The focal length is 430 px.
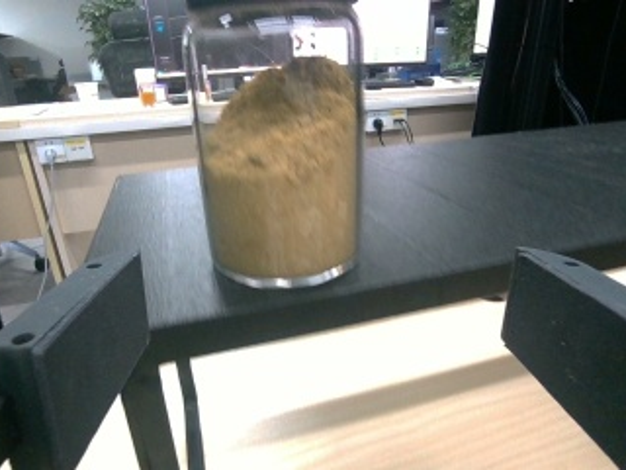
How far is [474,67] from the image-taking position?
2456 mm

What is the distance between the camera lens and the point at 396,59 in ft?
6.180

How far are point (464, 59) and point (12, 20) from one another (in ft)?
12.246

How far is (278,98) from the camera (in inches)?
7.27

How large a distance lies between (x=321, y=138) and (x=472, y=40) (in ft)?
8.672

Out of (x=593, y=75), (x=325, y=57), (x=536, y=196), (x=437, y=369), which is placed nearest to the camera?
(x=325, y=57)

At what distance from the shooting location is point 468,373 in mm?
434

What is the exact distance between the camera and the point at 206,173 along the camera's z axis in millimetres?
208

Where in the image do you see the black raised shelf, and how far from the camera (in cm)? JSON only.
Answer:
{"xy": [503, 196], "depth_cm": 31.8}

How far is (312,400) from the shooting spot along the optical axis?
1.316ft

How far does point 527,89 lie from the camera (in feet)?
4.747

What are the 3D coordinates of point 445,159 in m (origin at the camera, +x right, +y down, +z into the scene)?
(0.129, -0.074, 0.424)

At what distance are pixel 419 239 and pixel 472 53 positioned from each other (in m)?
2.574

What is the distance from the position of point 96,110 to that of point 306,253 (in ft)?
5.593

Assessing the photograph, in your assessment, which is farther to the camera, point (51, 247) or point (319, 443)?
point (51, 247)

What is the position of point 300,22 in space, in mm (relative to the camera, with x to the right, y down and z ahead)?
(-5, -89, 178)

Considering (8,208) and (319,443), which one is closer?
(319,443)

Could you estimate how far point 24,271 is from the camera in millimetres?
2022
